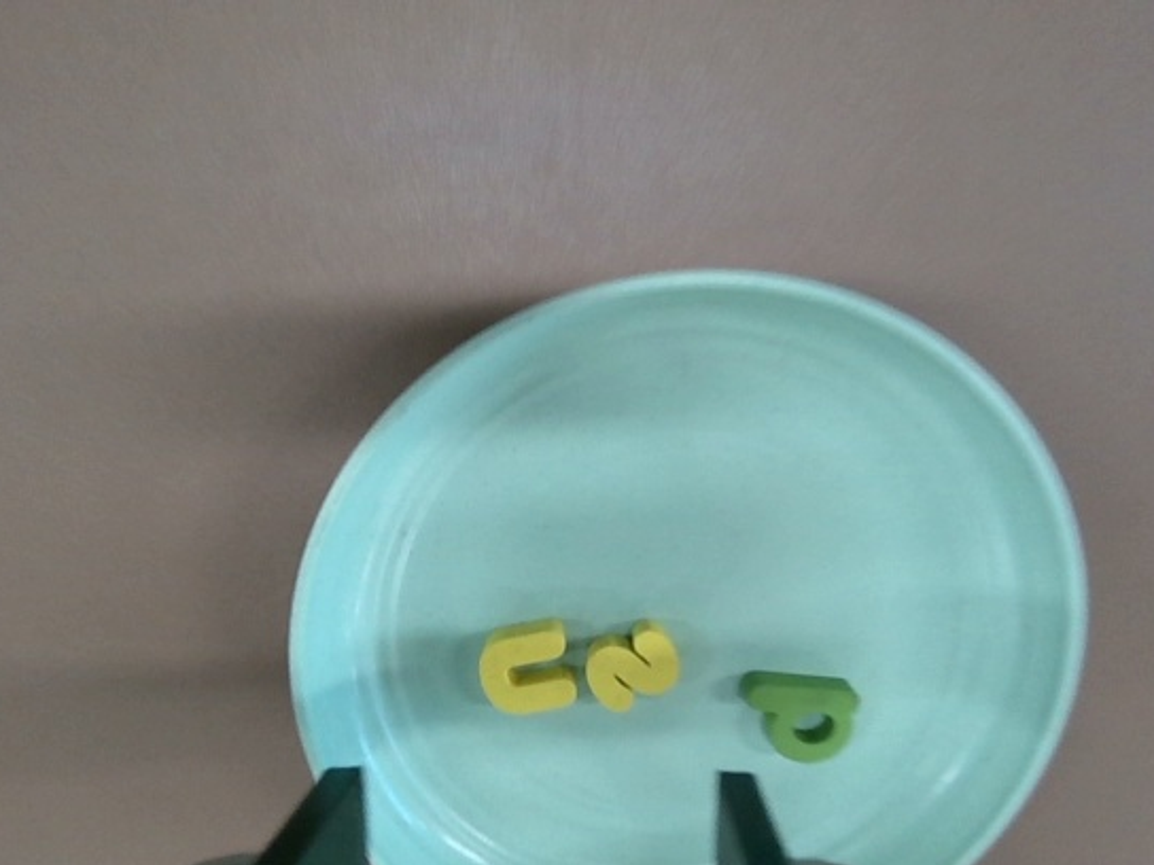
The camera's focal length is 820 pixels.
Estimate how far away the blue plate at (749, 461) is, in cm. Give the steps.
Real size ≈ 19.6 cm
Edge pixels: (307, 744), (1065, 496)
Apparent size = √((1065 - 307)² + (744 - 496)²) = 798 px
Distance from the camera = focal length · real size / apparent size = 820 · 19.6 / 798 = 20.1 cm
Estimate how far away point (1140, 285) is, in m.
0.208
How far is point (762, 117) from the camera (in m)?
0.193
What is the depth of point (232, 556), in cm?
21.9
